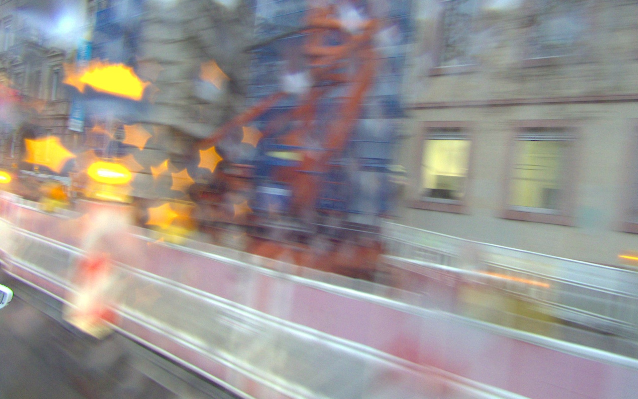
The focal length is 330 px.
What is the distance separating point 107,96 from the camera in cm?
1096

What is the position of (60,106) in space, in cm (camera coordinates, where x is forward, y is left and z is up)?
(1962, 1555, 586)

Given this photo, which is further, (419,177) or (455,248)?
(419,177)

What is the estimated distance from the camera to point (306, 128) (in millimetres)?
5312

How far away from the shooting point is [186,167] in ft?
17.7

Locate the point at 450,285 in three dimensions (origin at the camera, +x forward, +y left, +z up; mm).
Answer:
(6311, -2500, -1417)

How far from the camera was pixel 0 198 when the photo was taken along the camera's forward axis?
4.98 m

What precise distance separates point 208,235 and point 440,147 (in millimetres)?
10898

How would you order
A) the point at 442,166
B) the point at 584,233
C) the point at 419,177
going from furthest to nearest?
the point at 442,166
the point at 419,177
the point at 584,233

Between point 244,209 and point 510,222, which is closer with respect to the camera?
point 244,209

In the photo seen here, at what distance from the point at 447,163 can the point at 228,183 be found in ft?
36.3

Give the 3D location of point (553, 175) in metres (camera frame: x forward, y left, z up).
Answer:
(12.16, -8.63, 1.17)

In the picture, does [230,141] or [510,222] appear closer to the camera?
[230,141]

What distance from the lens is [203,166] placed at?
5.89m

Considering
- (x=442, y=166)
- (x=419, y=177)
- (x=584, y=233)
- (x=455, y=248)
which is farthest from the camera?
(x=442, y=166)

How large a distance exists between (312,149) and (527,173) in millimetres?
10297

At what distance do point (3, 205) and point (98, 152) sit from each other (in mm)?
11067

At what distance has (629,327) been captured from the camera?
4.66 m

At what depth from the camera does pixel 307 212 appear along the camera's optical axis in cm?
631

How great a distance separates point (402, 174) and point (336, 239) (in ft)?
9.25

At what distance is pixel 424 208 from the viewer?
9002mm

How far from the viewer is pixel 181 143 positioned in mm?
4960

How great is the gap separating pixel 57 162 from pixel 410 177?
68.3ft
